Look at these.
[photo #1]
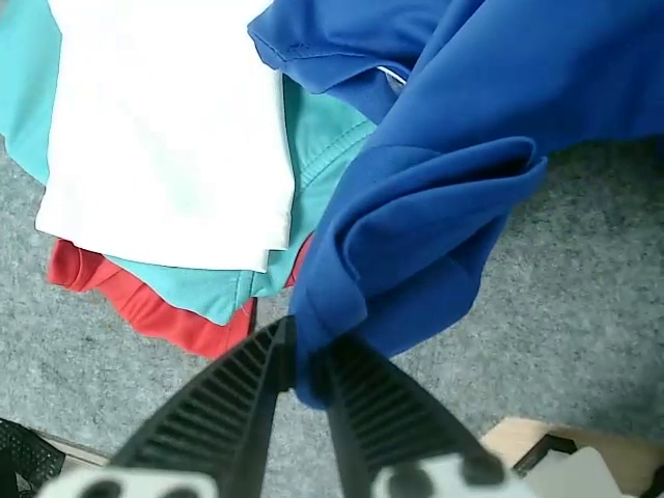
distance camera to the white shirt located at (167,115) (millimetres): 247
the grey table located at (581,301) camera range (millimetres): 234
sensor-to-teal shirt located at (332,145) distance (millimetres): 249
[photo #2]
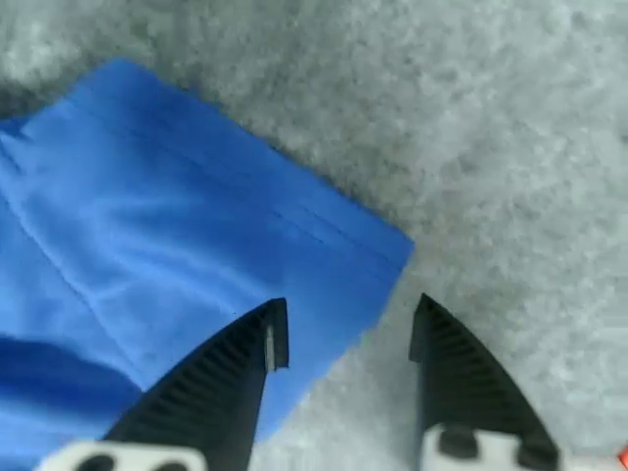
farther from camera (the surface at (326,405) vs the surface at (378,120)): surface at (326,405)
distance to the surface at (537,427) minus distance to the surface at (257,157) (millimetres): -60
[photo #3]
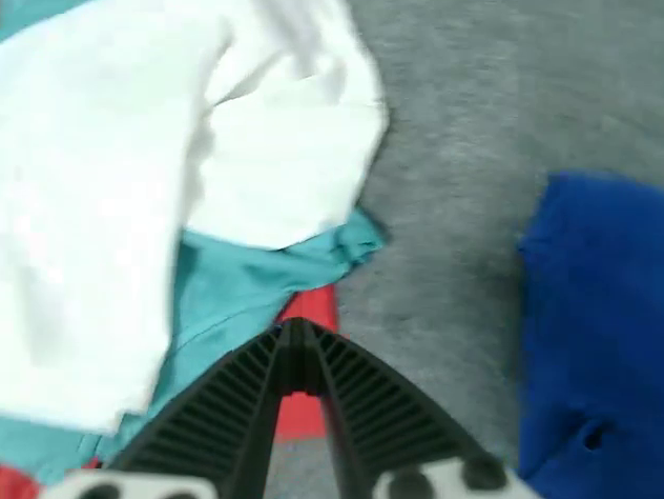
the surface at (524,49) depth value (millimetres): 280
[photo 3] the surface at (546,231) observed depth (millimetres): 245
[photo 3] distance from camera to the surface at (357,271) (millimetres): 263
